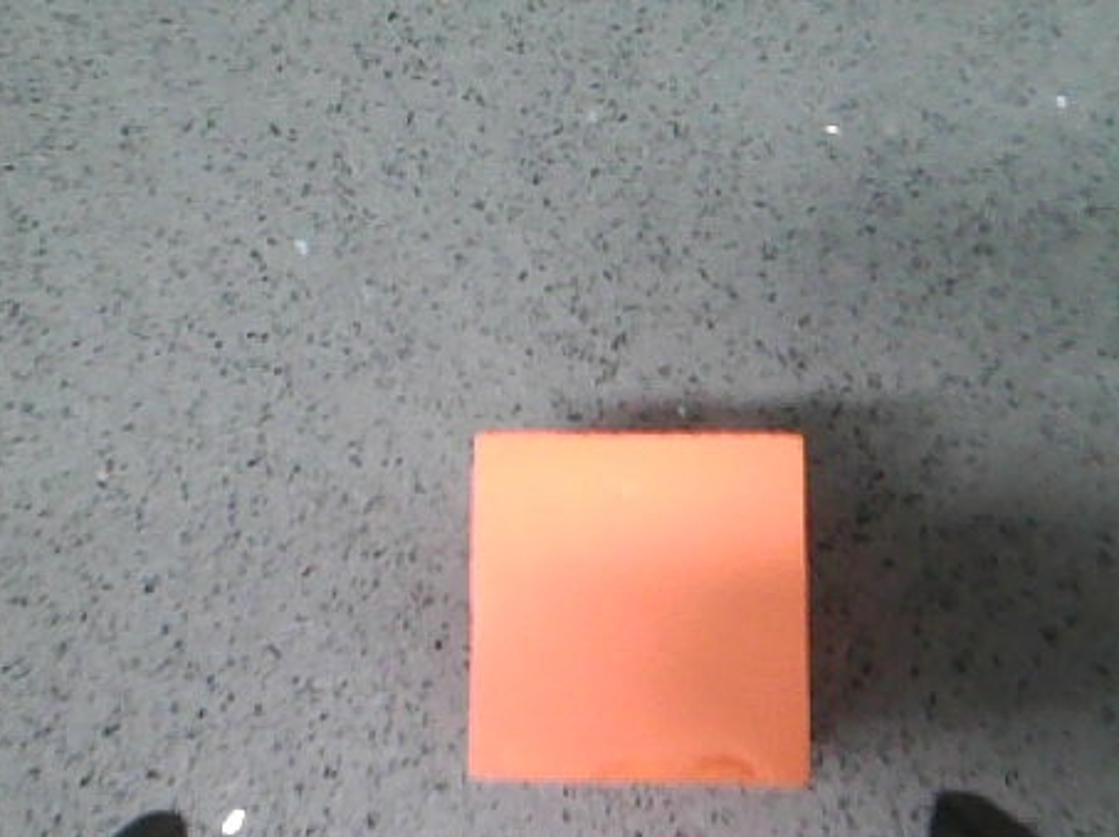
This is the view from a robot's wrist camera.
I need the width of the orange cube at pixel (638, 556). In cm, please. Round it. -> 6cm
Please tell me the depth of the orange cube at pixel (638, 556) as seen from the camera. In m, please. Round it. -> 0.22m
